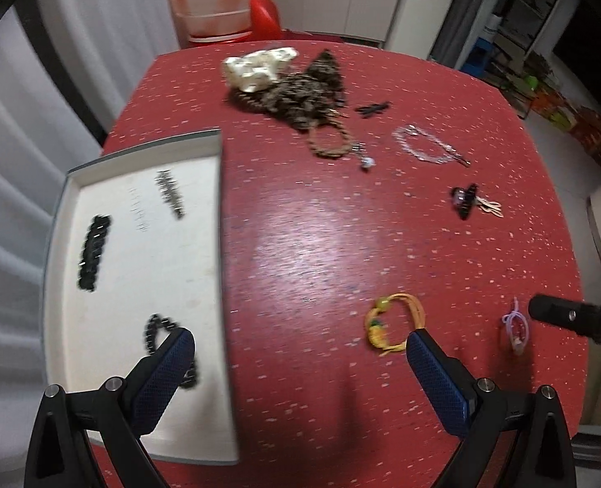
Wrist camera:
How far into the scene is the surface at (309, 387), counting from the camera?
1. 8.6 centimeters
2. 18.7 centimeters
2
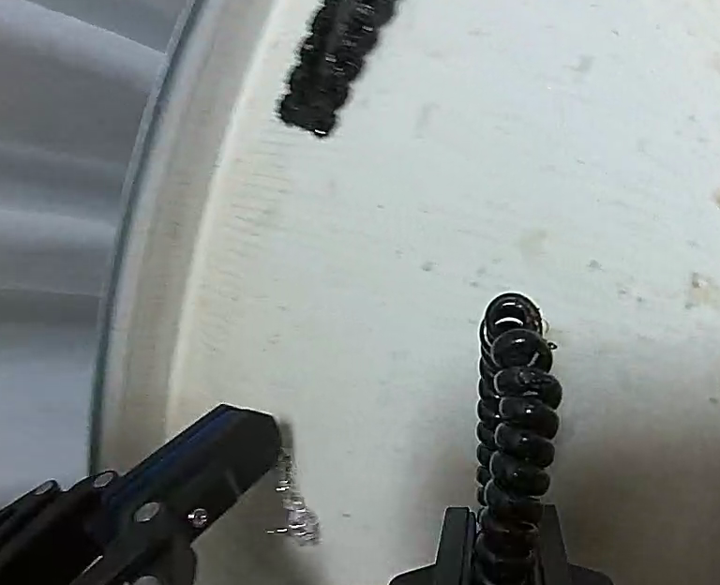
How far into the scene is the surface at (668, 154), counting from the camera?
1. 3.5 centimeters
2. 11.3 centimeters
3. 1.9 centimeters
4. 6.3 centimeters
2
